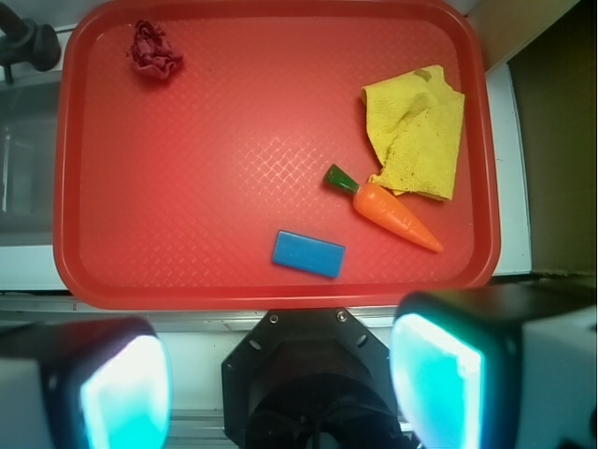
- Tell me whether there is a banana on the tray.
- No, there is no banana on the tray.
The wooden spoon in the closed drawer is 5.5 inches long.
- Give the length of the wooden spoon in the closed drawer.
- 5.5 inches
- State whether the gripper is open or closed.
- The gripper is open.
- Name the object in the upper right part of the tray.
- A yellow cloth
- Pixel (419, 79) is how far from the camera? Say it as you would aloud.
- twenty-seven centimetres
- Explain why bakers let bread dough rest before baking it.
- Resting gives the yeast time to produce gas, which makes the dough rise and the bread lighter.
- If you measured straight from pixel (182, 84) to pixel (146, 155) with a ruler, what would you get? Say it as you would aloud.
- eight centimetres
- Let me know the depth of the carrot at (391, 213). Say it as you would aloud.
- twenty-seven centimetres
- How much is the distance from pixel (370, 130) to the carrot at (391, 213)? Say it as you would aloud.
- eight centimetres
